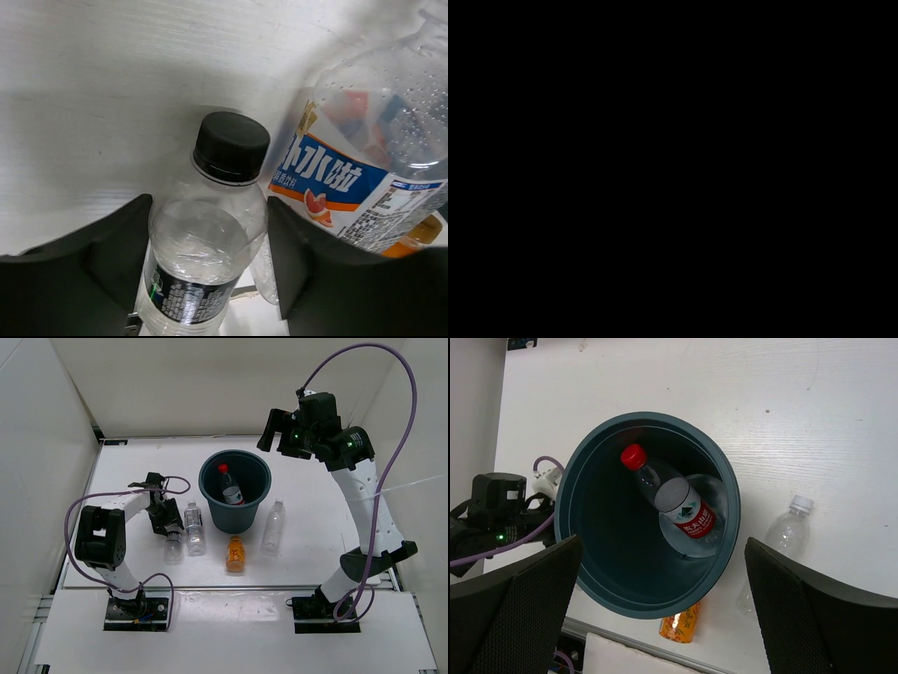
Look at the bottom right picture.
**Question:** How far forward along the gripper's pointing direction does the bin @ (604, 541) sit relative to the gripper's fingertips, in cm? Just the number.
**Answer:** 13.5

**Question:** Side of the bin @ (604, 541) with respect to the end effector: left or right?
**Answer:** left

